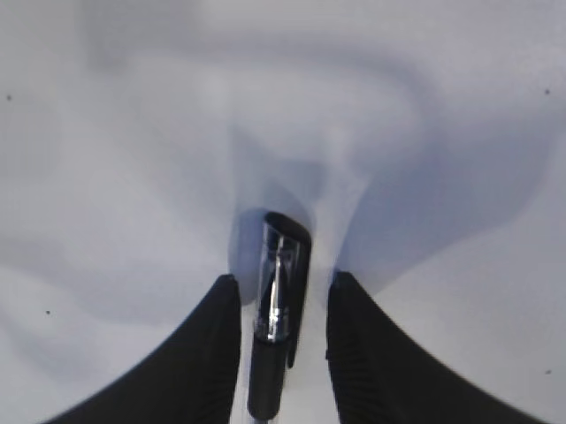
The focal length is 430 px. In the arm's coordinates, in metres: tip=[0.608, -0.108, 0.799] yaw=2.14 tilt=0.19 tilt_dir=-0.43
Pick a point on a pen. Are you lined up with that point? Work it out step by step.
Pen: at (276, 310)
Going straight down, the gripper lands at: (280, 286)
Error right in the image ≈ 0.001 m
Error up in the image ≈ -0.003 m
Image right, in the arm's axes = (cos(yaw), sin(yaw)) = (cos(2.14), sin(2.14)) = (-0.539, 0.842)
Image up, in the arm's axes = (-sin(yaw), cos(yaw)) = (-0.842, -0.539)
Move = error right × image right + error up × image up = 0.001 × (-0.539, 0.842) + (-0.003) × (-0.842, -0.539) = (0.002, 0.002) m
Goal = tip + move = (0.608, -0.108) + (0.002, 0.002) = (0.610, -0.106) m
Length of the move = √(0.002² + 0.002²) = 0.003 m
Lined up (within 0.02 m)? 0.003 < 0.02, so yes
